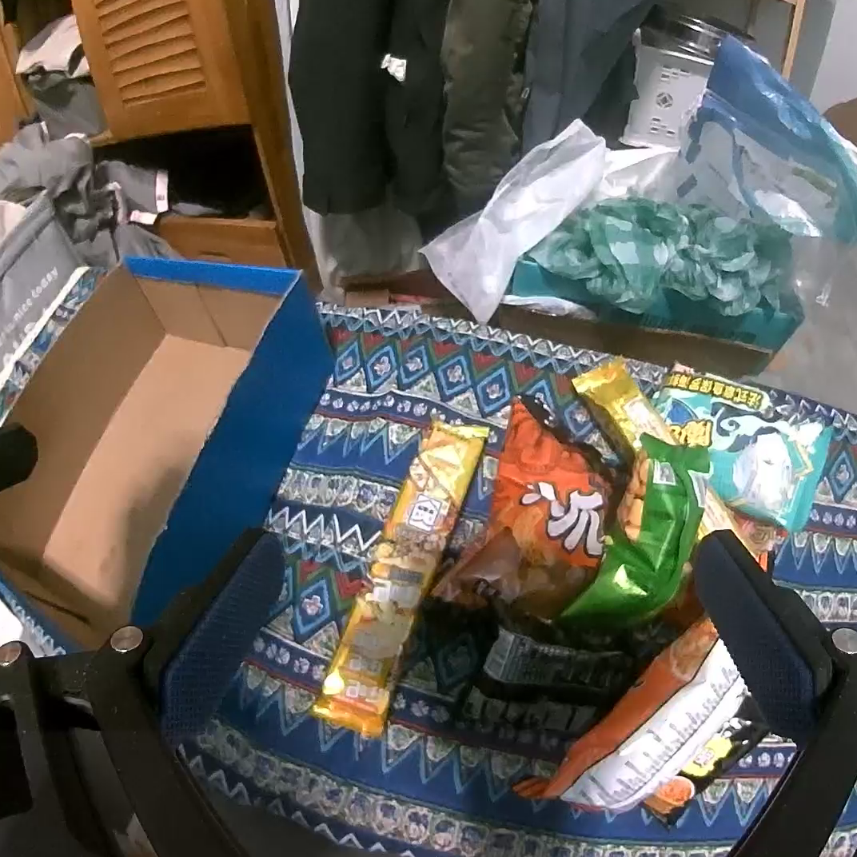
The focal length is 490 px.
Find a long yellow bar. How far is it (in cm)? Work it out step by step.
Position in the image: (403, 568)
Endpoints: (369, 562), (432, 585)
Span in the image = √((432 - 369)² + (585 - 562)²) = 67 px
True span ≈ 4.0 cm
Depth = focal length × true span / span in the image = 490 × 4.0 / 67 = 29.3 cm
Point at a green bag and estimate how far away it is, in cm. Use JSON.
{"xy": [643, 536], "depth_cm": 26.0}
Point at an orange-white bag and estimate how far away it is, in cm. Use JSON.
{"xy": [656, 727], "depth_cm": 17.2}
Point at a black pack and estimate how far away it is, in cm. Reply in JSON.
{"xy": [544, 679], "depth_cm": 24.0}
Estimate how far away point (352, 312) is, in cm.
43.6
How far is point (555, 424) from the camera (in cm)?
32.9
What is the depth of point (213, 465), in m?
0.259
